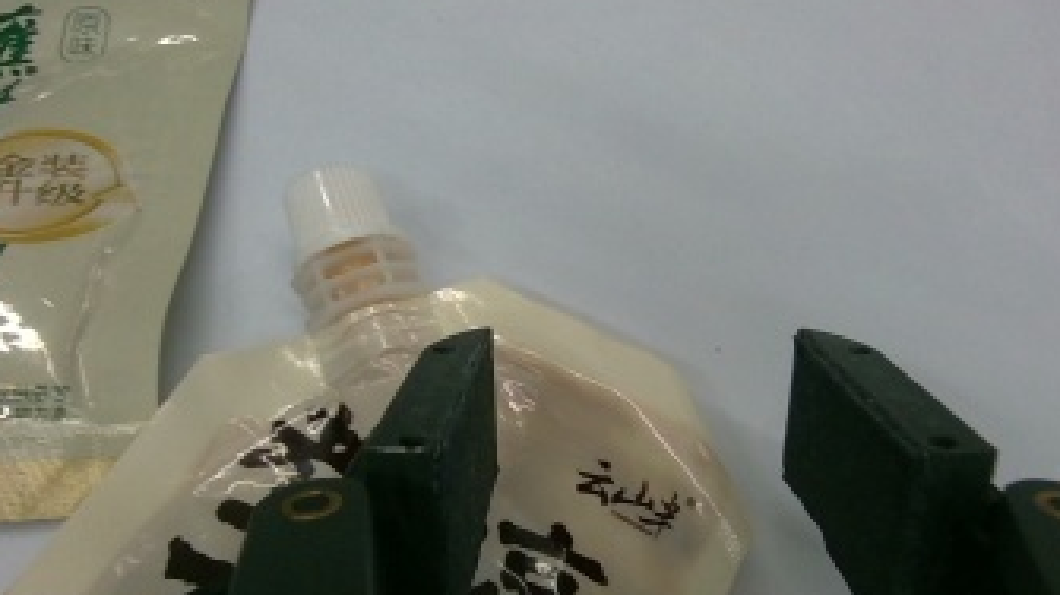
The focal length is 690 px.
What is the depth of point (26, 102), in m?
0.142
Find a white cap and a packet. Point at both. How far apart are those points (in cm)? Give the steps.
White cap: pixel (336, 204), depth: about 14.2 cm
Packet: pixel (80, 52), depth: about 15.5 cm
Offset in the image plane: about 7.3 cm
Depth offset = 15.5 - 14.2 = 1.3 cm
Straight-line distance = sqrt(offset in the image plane^2 + depth offset^2) = sqrt(7.3^2 + 1.3^2) = 7.4 cm
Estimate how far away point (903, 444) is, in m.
0.071
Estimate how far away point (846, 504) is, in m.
0.083
